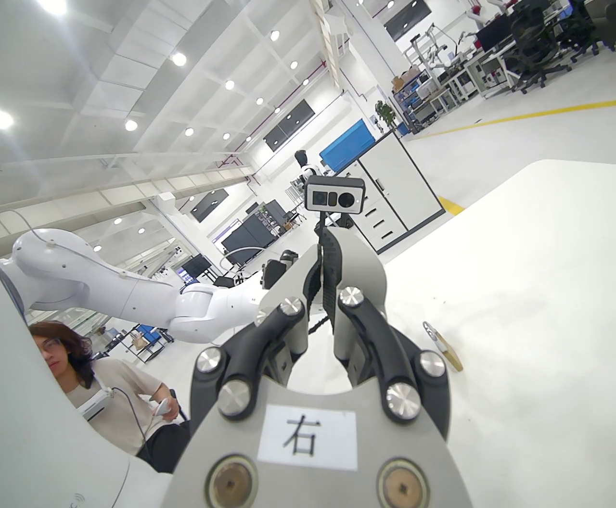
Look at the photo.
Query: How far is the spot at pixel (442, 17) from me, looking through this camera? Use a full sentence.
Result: From where the picture was taken, the spot at pixel (442, 17) is about 4.90 m away.
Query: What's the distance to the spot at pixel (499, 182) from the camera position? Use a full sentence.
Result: The estimated depth of the spot at pixel (499, 182) from the camera is 1.92 m.
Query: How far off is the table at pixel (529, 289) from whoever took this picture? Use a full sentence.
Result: The range from the camera to the table at pixel (529, 289) is 0.28 m.
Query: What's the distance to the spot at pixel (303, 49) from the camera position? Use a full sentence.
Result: The distance between the lens and the spot at pixel (303, 49) is 5.06 m.
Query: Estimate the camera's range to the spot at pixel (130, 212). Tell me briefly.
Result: The depth of the spot at pixel (130, 212) is 4.46 m.
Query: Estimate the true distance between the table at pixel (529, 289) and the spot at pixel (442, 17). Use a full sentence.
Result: Taking depth into account, the table at pixel (529, 289) and the spot at pixel (442, 17) are 7.53 m apart.
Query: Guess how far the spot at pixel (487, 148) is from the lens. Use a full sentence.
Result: The range from the camera to the spot at pixel (487, 148) is 2.64 m.
